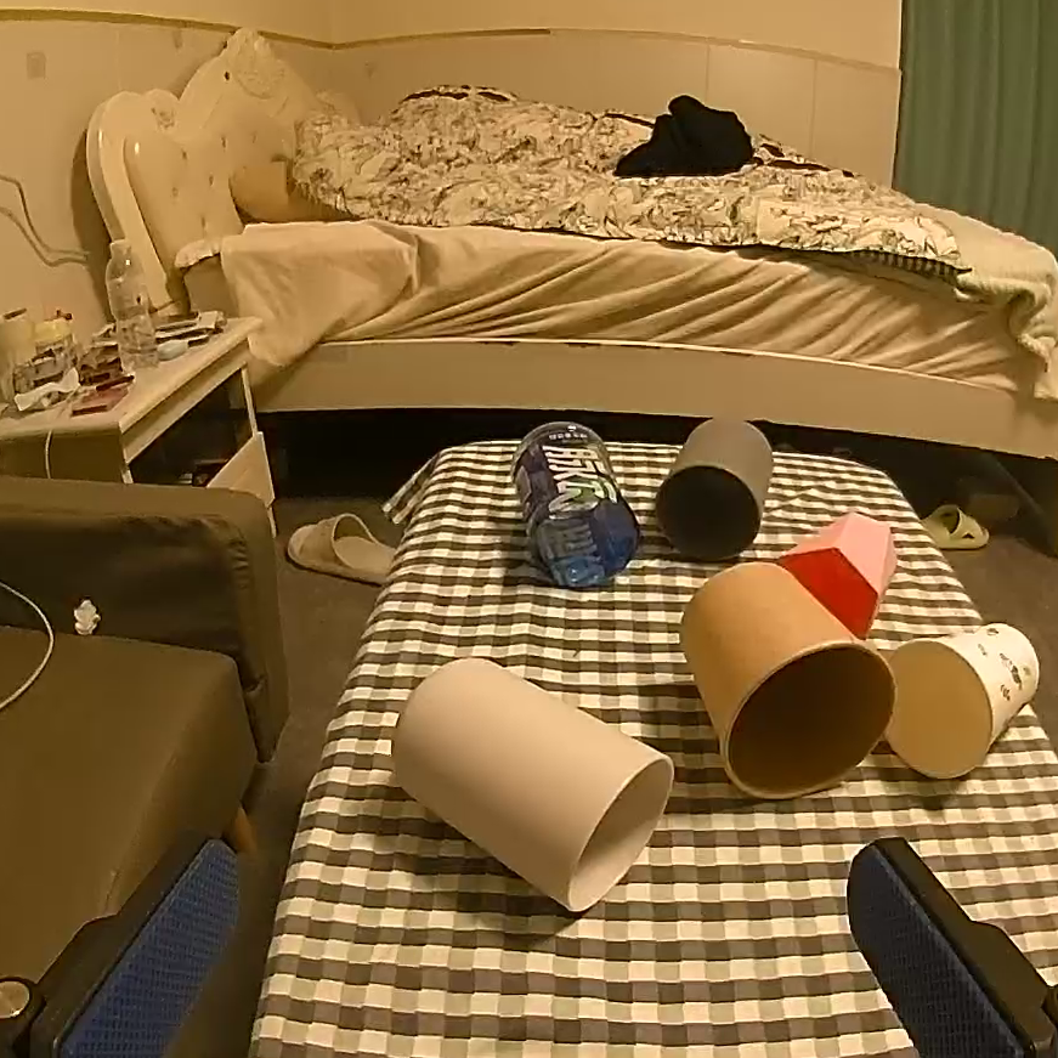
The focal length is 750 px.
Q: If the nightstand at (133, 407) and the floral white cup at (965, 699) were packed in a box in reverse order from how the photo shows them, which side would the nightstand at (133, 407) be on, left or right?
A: Right.
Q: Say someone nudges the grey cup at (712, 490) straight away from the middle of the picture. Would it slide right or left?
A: Right.
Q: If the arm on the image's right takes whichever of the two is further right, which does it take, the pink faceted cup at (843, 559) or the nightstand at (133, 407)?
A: The pink faceted cup.
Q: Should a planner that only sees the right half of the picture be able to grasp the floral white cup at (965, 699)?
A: Yes.
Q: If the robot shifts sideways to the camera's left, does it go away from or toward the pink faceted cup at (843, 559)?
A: Away from.
